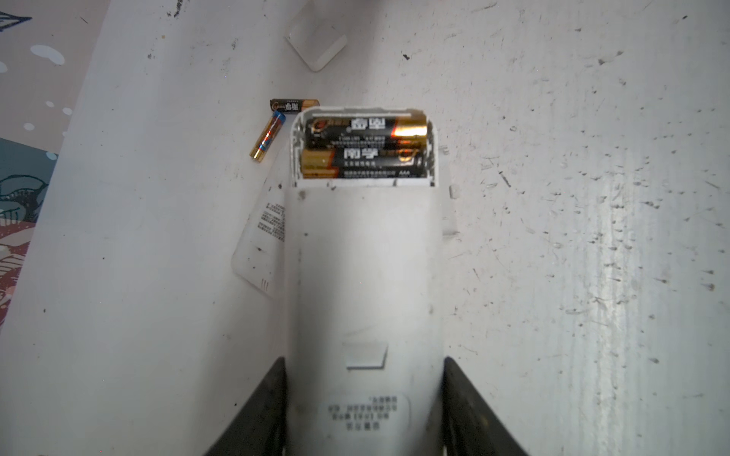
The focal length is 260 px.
In the comparison between the white remote control at pixel [363, 276] and point [73, 224], the closer to the camera is the white remote control at pixel [363, 276].
Point [73, 224] lies at a distance from the white remote control at pixel [363, 276] of about 15.0 inches.
The distance from the camera to point [283, 54] minus the distance to point [467, 169] comes out to 2.6 inches.
The picture puts point [147, 126] at a depth of 10.8 inches.
Comparing point [133, 95] with point [368, 290], the object at greater depth is point [133, 95].
Measured in 3D, the distance from point [467, 169] to point [283, 54] is 7.5 inches.
The distance between the lens and point [115, 246] is 10.1 inches.
Taking depth into account, point [368, 290] and point [147, 126] are 12.7 inches apart.
